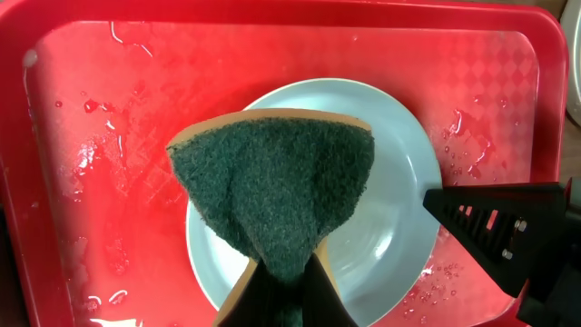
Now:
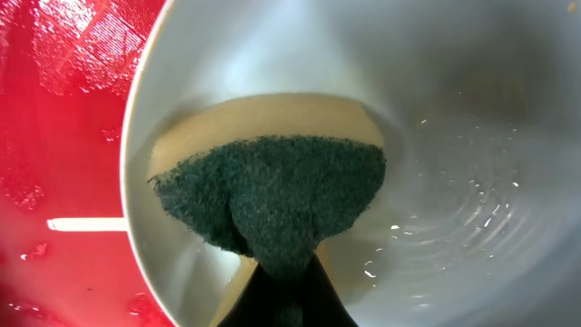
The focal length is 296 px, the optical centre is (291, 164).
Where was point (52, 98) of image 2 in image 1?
[142, 214]
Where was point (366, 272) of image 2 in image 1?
hidden
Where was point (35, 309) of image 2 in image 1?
out of view
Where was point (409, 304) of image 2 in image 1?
hidden
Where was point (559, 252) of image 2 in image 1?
[391, 259]
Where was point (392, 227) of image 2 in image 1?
hidden
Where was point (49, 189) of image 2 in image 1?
[131, 261]
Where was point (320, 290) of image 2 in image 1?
on the gripper
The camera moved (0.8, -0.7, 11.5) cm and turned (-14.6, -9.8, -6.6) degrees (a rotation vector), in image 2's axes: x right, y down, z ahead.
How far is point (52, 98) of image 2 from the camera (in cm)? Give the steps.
Match in image 1: (142, 214)
Lens distortion: small
Without the rotation = (142, 214) rotated by (14.6, 9.8, 6.6) degrees = (201, 124)
Disparity in x = 201 - 52 = 149 px
Pixels from centre = 201 - 291 = -90 px
Depth = (focal length · move right - pixels from centre · move ahead) / disparity = (296 · 0.8 - (-90) · 11.5) / 149 = (236.8 - (-1035)) / 149 = 1271.8 / 149 = 8.5 cm
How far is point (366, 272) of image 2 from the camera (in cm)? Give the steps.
Match in image 1: hidden, so can't triangulate
Estimated depth ≈ 11.5 cm
